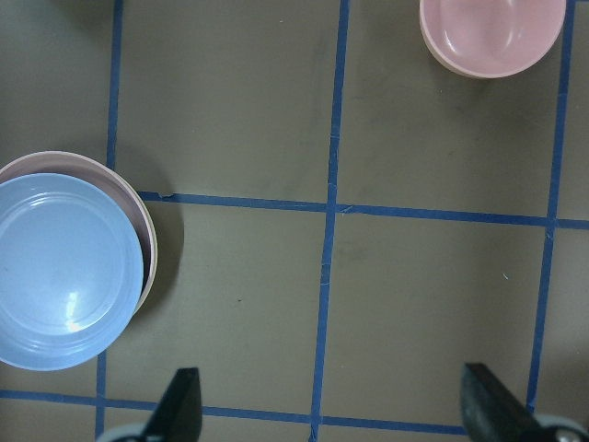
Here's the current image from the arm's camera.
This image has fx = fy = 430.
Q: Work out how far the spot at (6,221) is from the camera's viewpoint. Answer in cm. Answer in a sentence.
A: In camera coordinates, the spot at (6,221) has a depth of 46.7 cm.
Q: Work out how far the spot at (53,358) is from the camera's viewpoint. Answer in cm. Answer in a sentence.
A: In camera coordinates, the spot at (53,358) has a depth of 44.8 cm.
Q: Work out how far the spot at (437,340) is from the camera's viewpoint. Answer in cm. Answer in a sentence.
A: In camera coordinates, the spot at (437,340) has a depth of 47.2 cm.
